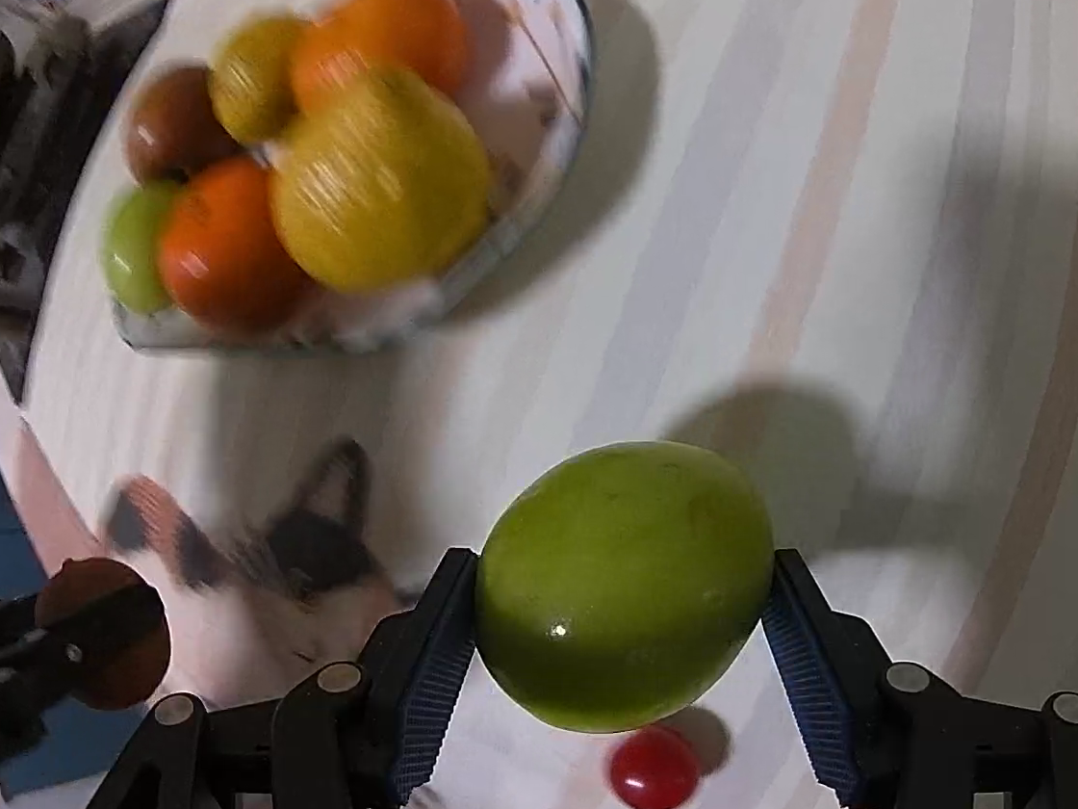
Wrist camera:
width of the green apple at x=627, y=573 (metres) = 0.051
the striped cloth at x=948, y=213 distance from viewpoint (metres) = 0.145
